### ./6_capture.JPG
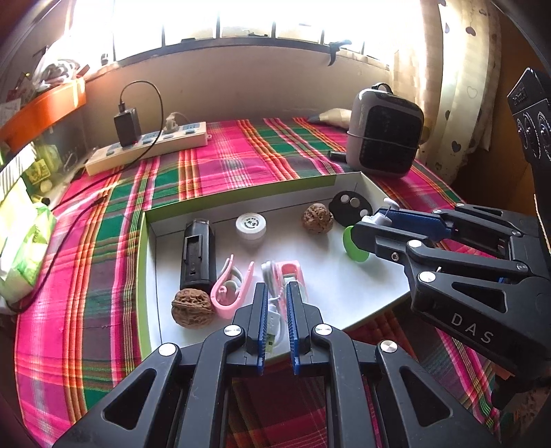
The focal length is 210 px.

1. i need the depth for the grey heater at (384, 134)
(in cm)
Approximately 24.3 centimeters.
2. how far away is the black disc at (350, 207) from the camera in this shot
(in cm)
It's about 20.6 centimeters away.
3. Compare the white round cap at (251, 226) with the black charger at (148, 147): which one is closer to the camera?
The white round cap is closer.
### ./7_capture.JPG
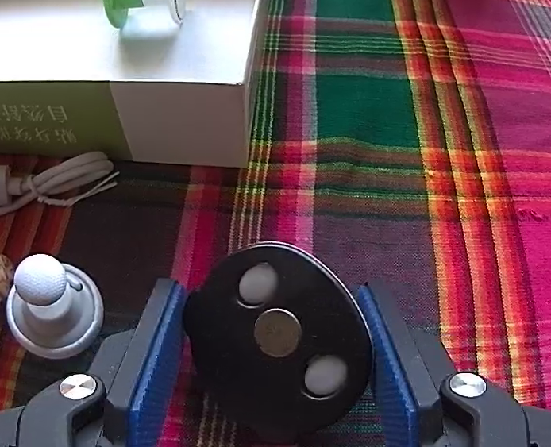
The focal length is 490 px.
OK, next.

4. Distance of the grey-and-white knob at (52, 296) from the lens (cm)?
Looks like 10.0 centimeters.
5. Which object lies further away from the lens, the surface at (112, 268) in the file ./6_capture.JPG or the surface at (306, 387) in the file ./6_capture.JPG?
the surface at (112, 268) in the file ./6_capture.JPG
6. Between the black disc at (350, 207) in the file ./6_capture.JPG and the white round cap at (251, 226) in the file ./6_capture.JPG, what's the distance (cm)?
10.3 centimeters or so.
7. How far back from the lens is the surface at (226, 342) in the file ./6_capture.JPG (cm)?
Close to 7.0 centimeters.
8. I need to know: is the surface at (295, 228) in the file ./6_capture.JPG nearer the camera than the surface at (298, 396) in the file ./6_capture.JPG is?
nope
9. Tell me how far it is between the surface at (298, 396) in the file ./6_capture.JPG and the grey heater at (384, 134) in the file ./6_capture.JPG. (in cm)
Somewhere around 30.9 centimeters.
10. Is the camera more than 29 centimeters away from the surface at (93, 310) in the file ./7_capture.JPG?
nope
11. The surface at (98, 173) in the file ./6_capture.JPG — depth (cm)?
The depth is 28.0 centimeters.
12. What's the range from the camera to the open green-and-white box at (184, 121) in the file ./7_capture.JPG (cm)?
Depth: 13.6 centimeters.
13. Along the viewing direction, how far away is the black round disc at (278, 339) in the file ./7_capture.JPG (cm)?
The depth is 10.8 centimeters.
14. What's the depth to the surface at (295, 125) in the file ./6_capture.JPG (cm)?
Around 43.7 centimeters.
